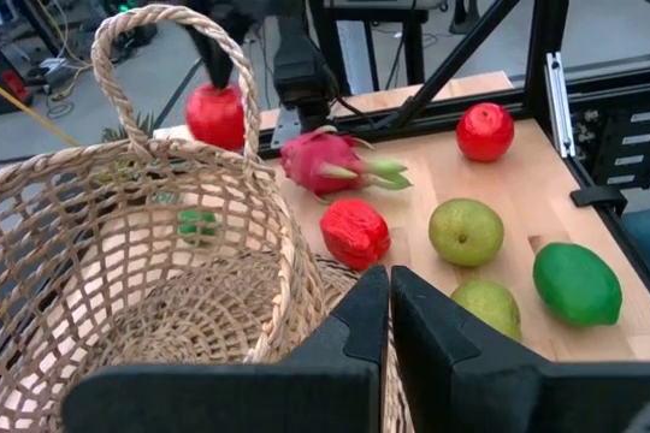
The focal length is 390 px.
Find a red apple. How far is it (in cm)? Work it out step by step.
Position in the image: (486, 126)
Edges: (456, 132), (513, 132)
Size in pixels = 513 − 456 = 57 px
Physical size ≈ 7.7 cm
Depth = focal length × physical size / size in pixels = 390 × 7.7 / 57 = 52.7 cm
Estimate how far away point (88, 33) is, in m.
3.858
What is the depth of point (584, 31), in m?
2.628
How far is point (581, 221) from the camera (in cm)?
46.9
